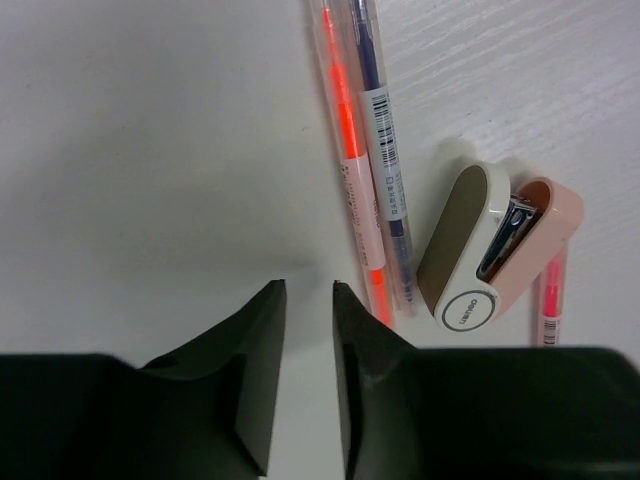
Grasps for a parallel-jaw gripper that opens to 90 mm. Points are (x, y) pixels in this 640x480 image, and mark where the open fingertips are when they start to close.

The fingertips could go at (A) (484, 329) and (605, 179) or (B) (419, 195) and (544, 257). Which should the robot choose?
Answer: B

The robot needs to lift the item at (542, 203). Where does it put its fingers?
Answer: [[428, 313], [541, 151]]

